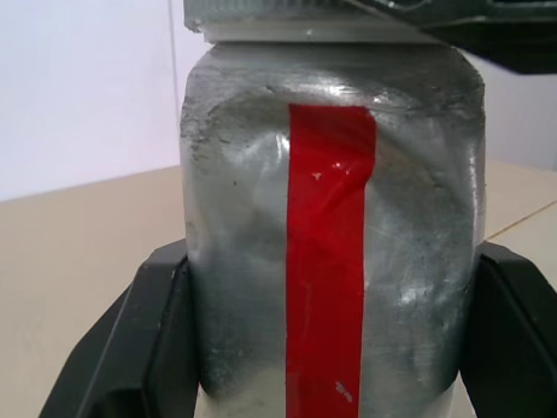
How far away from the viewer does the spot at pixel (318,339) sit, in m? 0.071
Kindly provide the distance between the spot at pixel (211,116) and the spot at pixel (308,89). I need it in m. 0.015
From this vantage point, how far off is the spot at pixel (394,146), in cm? 6.4
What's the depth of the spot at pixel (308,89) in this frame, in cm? 6.4
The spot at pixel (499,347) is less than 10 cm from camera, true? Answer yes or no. yes
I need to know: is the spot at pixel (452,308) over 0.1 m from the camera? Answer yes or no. no
